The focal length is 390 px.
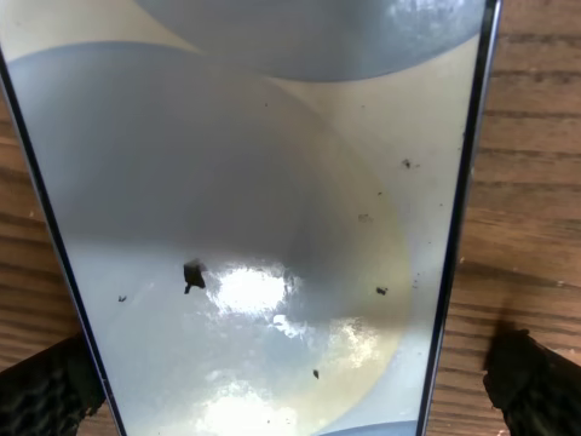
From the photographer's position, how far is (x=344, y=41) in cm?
6.2

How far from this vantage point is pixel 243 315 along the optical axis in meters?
0.084

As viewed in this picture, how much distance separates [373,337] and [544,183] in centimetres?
4.7

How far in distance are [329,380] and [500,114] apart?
68 mm

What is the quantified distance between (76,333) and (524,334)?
102mm

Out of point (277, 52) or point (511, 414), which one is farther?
point (511, 414)

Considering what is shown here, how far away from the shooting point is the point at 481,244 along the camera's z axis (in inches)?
3.27

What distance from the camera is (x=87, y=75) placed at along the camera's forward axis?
0.209ft

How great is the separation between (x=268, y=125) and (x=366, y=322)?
0.048 metres

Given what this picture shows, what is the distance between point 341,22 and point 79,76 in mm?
44

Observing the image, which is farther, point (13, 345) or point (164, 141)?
point (13, 345)

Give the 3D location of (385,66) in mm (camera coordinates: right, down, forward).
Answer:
(15, -25, 64)

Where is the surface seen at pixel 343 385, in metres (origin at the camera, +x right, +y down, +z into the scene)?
(0.013, 0.040, 0.094)

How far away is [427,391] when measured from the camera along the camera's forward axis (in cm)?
9.8

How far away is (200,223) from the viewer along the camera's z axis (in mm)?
75

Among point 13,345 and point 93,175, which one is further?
point 13,345

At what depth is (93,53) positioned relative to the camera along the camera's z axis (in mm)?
62

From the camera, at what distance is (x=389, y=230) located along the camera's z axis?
7.7cm

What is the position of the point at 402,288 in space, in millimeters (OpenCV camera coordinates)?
(23, 15, 83)

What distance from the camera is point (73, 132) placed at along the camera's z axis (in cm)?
6.8
